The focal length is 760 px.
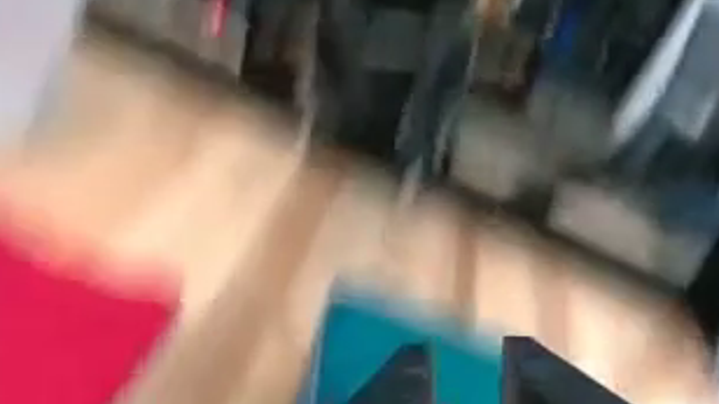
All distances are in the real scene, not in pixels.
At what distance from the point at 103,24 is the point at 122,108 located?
158mm

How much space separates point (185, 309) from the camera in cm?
43.5

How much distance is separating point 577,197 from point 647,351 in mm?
205

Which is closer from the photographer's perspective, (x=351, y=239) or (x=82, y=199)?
(x=82, y=199)

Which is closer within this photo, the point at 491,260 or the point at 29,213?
the point at 29,213

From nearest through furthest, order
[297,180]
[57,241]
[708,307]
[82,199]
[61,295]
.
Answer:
[61,295]
[57,241]
[82,199]
[297,180]
[708,307]

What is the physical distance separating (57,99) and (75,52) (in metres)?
0.143

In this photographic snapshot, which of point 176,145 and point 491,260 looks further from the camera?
point 491,260

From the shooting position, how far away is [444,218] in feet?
2.352

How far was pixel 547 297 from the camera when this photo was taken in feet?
2.178

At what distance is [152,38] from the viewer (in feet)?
2.465

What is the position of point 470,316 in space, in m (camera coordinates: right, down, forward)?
(0.085, 0.088, 0.573)

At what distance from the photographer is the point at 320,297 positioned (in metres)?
0.508

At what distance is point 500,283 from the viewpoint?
0.647 metres

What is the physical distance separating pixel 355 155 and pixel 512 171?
0.163 meters

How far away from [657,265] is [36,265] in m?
0.615

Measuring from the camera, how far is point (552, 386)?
86 mm

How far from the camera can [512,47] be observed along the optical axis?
487 millimetres

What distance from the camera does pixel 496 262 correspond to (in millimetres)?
677

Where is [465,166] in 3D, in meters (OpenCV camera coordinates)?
(0.109, -0.035, 0.775)

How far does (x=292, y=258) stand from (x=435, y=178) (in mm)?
280

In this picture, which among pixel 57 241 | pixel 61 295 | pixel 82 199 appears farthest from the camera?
pixel 82 199

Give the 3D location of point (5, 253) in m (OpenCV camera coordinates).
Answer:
(-0.186, 0.028, 0.405)
